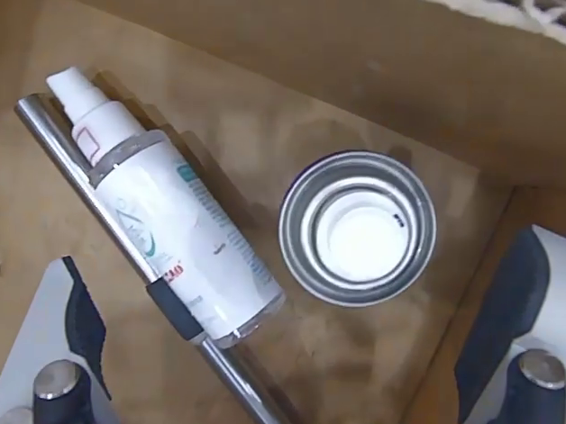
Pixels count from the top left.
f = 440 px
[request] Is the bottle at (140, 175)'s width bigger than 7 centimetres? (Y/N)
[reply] N.
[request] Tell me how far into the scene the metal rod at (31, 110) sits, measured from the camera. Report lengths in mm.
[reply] The estimated depth of the metal rod at (31, 110) from the camera is 196 millimetres.
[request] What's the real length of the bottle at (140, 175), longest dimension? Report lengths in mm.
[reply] The span of the bottle at (140, 175) along its longest direction is 143 millimetres.
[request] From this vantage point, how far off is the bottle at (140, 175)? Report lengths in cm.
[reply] In this image, the depth of the bottle at (140, 175) is roughly 18 centimetres.
